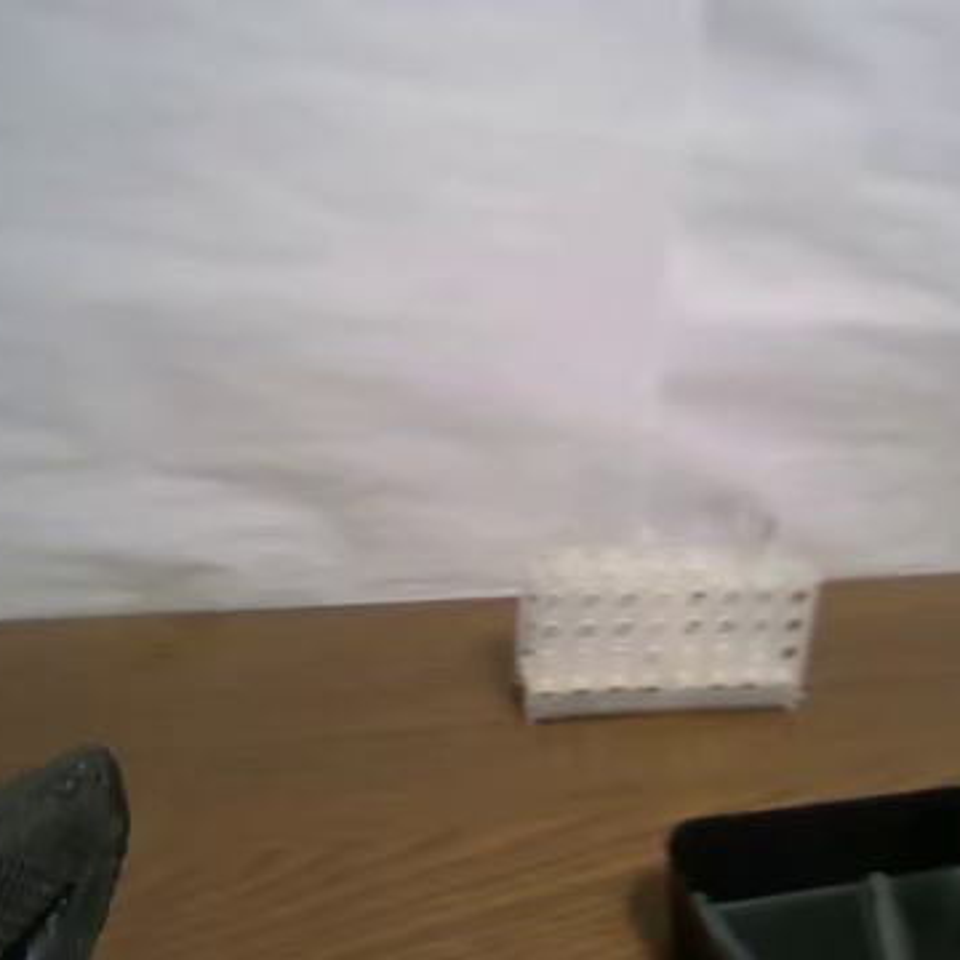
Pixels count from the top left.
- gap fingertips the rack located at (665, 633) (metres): 0.441
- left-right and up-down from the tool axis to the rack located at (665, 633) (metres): 0.054 right, 0.245 down
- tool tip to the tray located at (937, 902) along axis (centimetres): 20.9
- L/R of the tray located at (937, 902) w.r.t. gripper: right
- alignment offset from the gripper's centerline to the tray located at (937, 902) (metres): 0.172 right, 0.278 down
